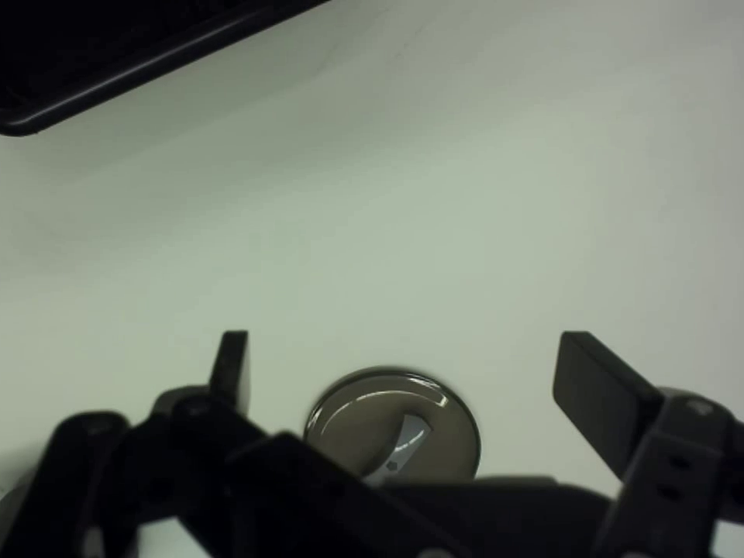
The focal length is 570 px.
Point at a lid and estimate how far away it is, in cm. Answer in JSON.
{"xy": [363, 421], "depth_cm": 35.9}
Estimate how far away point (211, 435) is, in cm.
10.7
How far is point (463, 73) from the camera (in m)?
0.299
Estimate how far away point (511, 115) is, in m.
0.303
